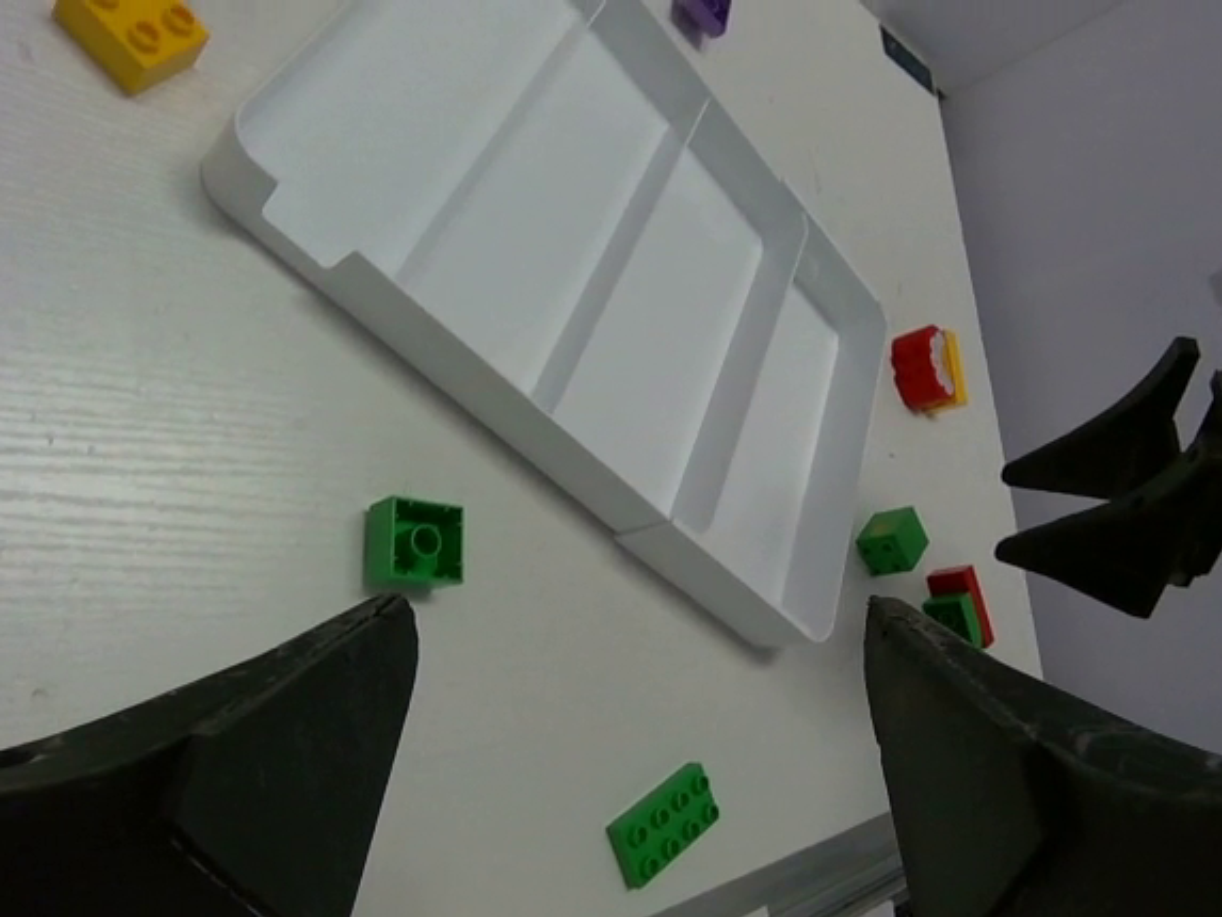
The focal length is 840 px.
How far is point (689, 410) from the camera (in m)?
0.48
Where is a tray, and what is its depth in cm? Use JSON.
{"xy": [515, 182], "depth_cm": 41.6}
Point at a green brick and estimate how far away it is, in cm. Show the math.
Pixel: (892, 542)
Opposite edges: (884, 513), (899, 571)
Size in the image = √((899 − 884)² + (571 − 513)²) = 60 px
Actual size ≈ 4.2 cm
Distance = focal length × actual size / size in the image = 840 × 4.2 / 60 = 58.8 cm
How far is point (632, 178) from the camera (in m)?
0.48
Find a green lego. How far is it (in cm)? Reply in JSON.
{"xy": [674, 815], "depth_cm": 41.0}
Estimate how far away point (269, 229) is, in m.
0.31
